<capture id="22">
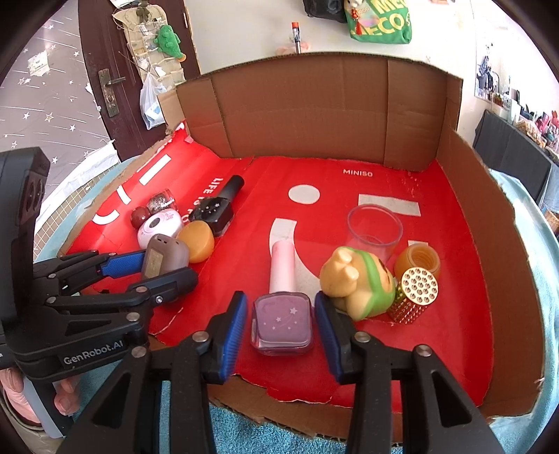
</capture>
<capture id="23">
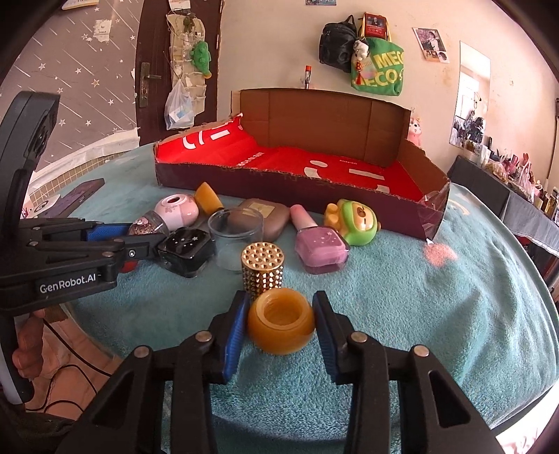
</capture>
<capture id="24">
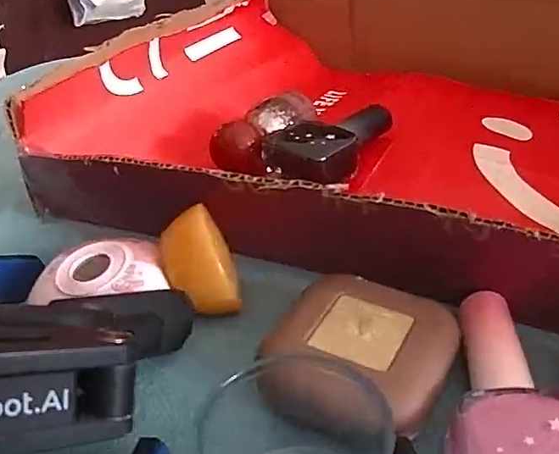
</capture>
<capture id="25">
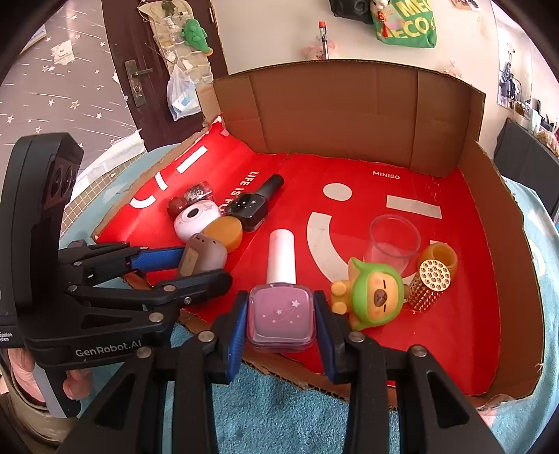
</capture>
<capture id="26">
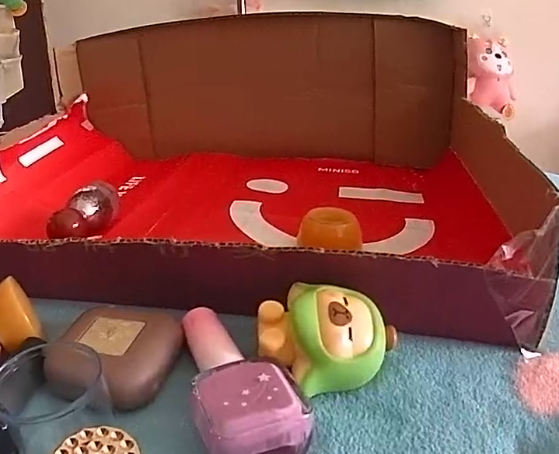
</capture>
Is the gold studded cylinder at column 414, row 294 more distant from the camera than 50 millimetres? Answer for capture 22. Yes
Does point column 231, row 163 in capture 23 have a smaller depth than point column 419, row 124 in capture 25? No
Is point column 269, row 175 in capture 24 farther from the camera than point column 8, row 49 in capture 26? No
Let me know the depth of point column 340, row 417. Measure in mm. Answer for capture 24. 118
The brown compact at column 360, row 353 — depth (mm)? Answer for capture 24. 128
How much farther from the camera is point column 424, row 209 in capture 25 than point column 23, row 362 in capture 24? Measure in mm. 112
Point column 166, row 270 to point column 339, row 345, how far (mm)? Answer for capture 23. 133
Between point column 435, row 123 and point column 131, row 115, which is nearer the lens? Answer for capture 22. point column 435, row 123
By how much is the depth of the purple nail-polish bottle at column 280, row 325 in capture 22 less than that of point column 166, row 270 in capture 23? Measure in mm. 37
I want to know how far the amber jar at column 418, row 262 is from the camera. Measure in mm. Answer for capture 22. 125
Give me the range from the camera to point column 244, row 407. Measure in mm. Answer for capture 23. 80
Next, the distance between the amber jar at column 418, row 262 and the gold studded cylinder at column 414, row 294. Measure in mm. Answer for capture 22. 36
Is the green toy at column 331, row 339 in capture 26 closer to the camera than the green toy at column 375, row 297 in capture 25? No
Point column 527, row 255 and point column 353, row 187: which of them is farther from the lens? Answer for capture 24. point column 353, row 187
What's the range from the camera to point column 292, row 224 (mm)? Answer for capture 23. 201
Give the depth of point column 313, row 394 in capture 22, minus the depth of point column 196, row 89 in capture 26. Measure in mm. -342
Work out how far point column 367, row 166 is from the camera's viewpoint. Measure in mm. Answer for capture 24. 246
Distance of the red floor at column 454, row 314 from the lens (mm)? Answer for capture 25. 114
